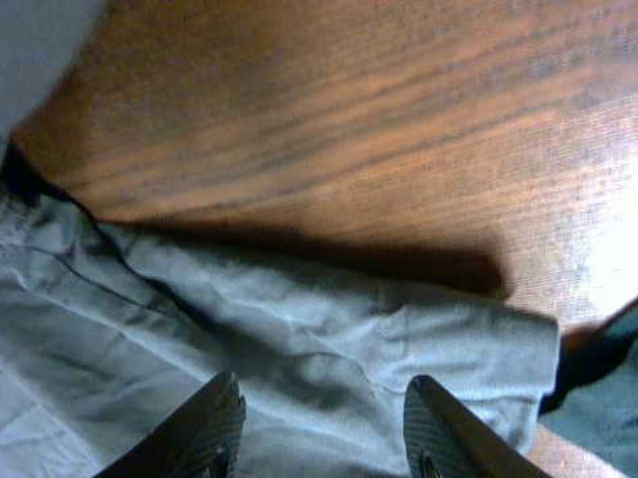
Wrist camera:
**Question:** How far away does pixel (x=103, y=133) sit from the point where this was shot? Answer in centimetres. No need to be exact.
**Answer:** 16

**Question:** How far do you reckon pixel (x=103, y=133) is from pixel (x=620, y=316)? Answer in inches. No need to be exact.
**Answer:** 7

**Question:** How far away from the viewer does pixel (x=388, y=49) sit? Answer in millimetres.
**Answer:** 122

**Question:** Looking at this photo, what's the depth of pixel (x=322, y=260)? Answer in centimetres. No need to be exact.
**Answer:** 16

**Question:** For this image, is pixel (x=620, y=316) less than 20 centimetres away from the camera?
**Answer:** Yes.

